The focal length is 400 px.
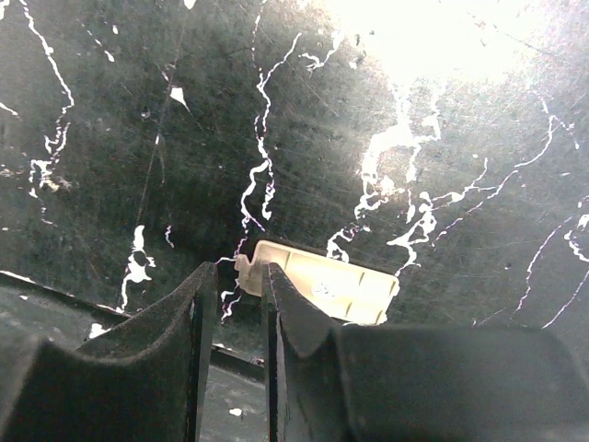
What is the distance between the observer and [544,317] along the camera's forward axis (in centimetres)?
16.2

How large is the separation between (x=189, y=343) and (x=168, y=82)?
8.5 centimetres

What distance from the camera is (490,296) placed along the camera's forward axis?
0.520 ft

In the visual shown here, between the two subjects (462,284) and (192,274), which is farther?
(462,284)

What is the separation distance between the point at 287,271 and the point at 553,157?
3.84 inches

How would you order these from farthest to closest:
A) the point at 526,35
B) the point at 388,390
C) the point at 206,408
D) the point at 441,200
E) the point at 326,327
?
the point at 206,408 → the point at 441,200 → the point at 526,35 → the point at 326,327 → the point at 388,390

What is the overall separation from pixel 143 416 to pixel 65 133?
0.116 m

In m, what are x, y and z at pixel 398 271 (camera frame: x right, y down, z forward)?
(0.039, 0.019, 0.155)

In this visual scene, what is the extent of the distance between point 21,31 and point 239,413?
18.1 centimetres

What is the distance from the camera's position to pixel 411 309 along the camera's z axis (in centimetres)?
16.2

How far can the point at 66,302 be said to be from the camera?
0.168m

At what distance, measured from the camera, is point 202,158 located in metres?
0.140

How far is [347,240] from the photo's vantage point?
0.151 m

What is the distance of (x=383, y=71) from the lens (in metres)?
0.129

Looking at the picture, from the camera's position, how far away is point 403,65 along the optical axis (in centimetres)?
12.8

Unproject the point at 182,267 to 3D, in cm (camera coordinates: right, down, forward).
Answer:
(-4.5, 1.9, 15.7)

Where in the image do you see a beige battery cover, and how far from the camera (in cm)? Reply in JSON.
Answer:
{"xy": [331, 284], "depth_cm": 15.6}

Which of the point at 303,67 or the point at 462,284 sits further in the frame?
the point at 462,284
